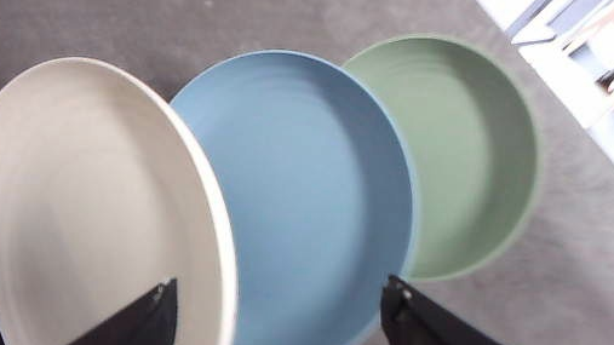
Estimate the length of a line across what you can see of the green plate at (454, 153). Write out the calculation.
Physical size ≈ 18.5 cm
Opposite edges: (422, 37), (485, 258)
Size in the image = √((485 - 422)² + (258 - 37)²) = 230 px
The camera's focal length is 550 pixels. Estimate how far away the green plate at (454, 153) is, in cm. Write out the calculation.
Depth = focal length × physical size / size in the image = 550 × 18.5 / 230 = 44.2 cm
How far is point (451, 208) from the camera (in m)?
0.451
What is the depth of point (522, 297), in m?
0.579
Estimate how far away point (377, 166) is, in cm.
33.3
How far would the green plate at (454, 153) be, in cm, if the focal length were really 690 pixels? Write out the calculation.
Depth = focal length × physical size / size in the image = 690 × 18.5 / 230 = 55.5 cm
